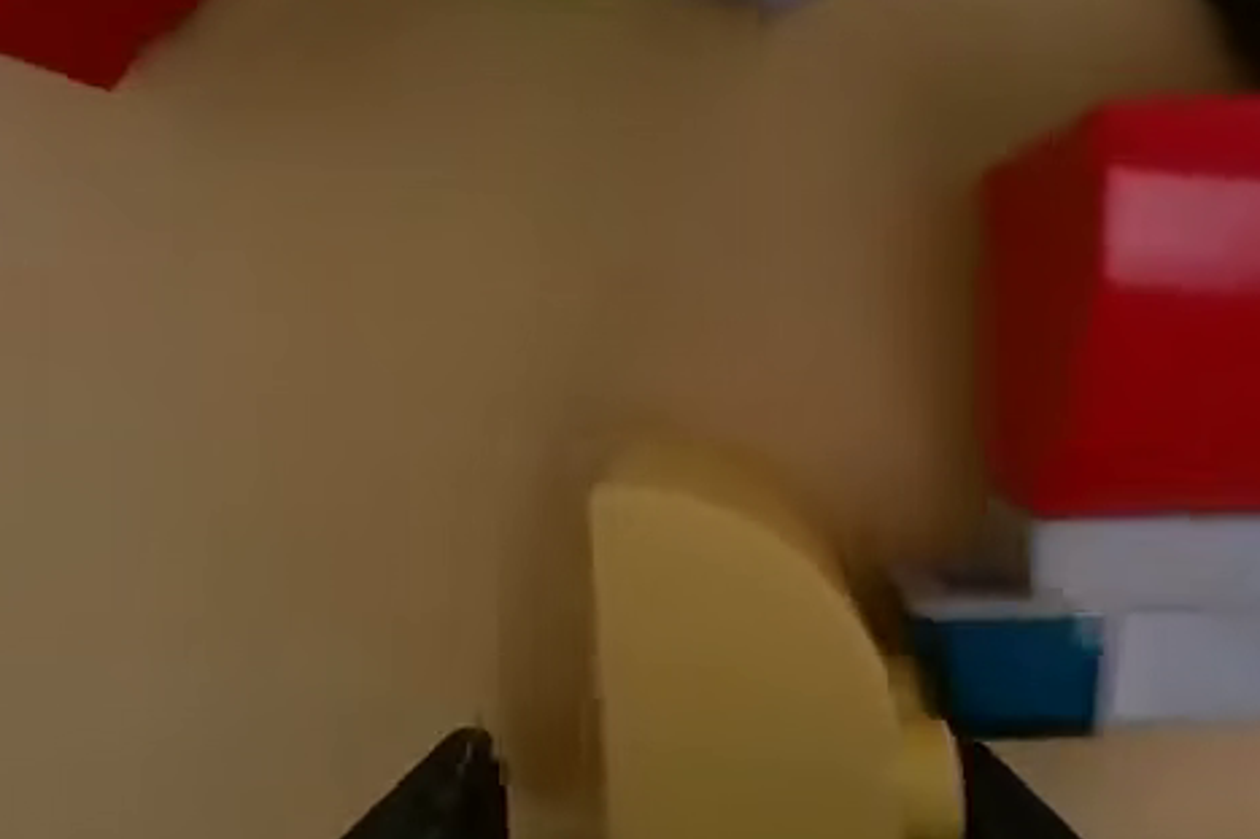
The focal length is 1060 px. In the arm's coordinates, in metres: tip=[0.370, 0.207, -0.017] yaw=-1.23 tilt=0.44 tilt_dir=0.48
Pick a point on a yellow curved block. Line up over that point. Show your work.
Yellow curved block: pixel (754, 786)
Spot straight below the gripper: (700, 789)
Error right in the image ≈ 0.006 m
Error up in the image ≈ 0.007 m
Image right, in the arm's axes = (cos(yaw), sin(yaw)) = (cos(-1.23), sin(-1.23)) = (0.334, -0.942)
Image up, in the arm's axes = (-sin(yaw), cos(yaw)) = (0.942, 0.334)
Move = error right · image right + error up · image up = 0.006 · (0.334, -0.942) + 0.007 · (0.942, 0.334) = (0.009, -0.003) m
Goal = tip + move = (0.370, 0.207) + (0.009, -0.003) = (0.379, 0.204) m
Distance to move = √(0.009² + (-0.003)²) = 0.009 m
Lined up before moving (within 0.02 m)? 0.009 < 0.02, so yes
